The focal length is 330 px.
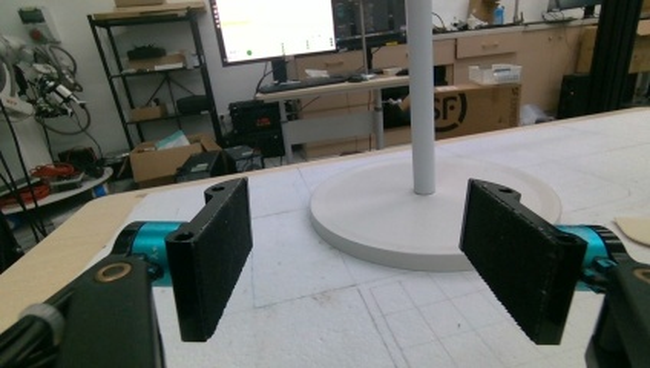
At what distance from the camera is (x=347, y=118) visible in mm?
2093

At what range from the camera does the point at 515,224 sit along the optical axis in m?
0.079

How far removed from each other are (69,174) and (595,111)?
296.7 cm

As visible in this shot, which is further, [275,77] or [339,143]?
[339,143]

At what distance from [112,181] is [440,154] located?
2815mm

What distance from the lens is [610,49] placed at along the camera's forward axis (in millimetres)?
1165

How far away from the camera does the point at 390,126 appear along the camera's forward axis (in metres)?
2.525

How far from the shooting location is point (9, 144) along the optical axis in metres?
2.166

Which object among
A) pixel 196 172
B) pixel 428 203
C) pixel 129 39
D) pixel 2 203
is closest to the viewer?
pixel 428 203

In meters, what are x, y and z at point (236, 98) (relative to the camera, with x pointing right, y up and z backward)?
(-0.792, 0.762, -2.984)

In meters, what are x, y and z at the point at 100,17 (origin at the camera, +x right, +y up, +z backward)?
(-1.648, 1.219, -2.421)

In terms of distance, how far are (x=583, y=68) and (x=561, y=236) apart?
11.895ft

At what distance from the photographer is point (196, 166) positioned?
1.563 metres

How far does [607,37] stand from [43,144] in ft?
11.135

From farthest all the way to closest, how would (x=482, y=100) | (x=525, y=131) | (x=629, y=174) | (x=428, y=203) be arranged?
(x=482, y=100) → (x=525, y=131) → (x=629, y=174) → (x=428, y=203)

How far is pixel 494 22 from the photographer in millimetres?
3017

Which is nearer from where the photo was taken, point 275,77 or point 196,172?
point 196,172

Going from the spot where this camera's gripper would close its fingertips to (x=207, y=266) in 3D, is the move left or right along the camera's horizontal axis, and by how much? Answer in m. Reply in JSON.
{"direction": "left", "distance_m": 0.036}

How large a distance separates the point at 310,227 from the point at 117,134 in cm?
314.6

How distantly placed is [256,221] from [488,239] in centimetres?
24.1

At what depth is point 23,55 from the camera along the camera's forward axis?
2410mm

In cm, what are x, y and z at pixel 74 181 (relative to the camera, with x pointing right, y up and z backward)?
(-167.5, 1.4, -220.5)

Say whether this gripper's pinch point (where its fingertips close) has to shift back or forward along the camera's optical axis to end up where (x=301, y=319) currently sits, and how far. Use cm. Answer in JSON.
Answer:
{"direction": "forward", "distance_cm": 7.3}

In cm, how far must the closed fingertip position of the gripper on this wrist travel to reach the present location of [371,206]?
17.4

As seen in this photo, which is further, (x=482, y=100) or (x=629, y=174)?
(x=482, y=100)

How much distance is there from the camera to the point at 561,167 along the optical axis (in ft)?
1.136

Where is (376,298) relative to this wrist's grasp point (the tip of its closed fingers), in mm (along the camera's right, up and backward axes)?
(20, -60, -82)
